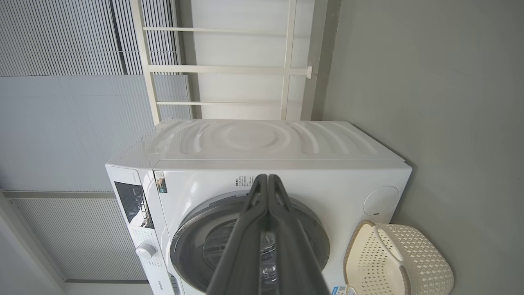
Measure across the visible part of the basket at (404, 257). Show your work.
Real size: about 25.7 cm
Endpoints: (344, 257), (443, 257)
Apparent size = 443 - 344 = 99 px
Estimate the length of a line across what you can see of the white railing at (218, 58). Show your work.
Real size: about 77.5 cm
Endpoints: (141, 62), (291, 56)
Apparent size = sqrt((291 - 141)^2 + (62 - 56)^2) = 150 px
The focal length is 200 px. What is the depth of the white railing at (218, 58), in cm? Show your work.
Depth = focal length * real size / apparent size = 200 * 77.5 / 150 = 103.3 cm
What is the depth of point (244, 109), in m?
1.23
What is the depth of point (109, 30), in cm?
109.9
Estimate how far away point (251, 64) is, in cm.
114.7
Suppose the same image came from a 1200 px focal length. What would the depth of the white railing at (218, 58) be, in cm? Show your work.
Depth = focal length * real size / apparent size = 1200 * 77.5 / 150 = 620.0 cm
